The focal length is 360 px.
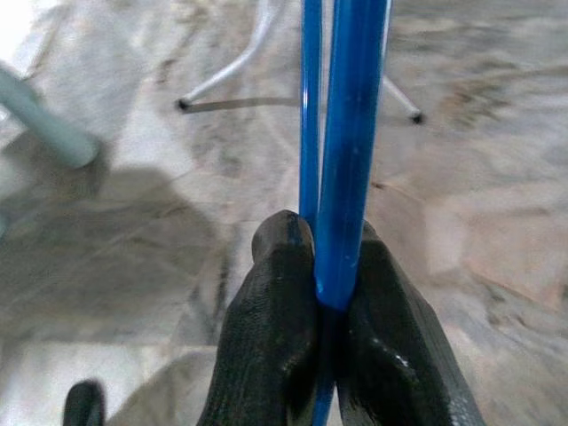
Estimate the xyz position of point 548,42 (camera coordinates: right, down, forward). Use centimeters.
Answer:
(67.3, -42.6, 90.7)

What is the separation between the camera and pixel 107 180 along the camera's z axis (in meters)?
0.839

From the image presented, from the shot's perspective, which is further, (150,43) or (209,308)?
(150,43)

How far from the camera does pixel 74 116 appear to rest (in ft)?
2.839

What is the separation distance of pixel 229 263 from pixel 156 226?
193 mm

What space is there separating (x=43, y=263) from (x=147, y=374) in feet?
1.231

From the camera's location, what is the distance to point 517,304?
28.42 inches

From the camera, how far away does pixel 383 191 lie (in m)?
0.801

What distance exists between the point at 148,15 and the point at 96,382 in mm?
897

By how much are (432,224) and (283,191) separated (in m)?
0.335

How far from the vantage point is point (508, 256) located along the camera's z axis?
76.3 cm

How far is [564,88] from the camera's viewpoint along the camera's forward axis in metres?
0.869

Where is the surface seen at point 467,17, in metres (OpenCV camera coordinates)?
(0.482, -0.506, 0.937)

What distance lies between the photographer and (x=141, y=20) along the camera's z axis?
0.952 metres

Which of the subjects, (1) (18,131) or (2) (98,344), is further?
(1) (18,131)

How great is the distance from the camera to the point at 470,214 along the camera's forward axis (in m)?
0.790

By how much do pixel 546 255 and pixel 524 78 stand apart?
1.432 ft

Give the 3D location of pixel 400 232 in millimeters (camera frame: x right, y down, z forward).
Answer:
(253, 48, 775)

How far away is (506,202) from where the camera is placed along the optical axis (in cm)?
79.8

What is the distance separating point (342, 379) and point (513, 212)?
2.904 feet
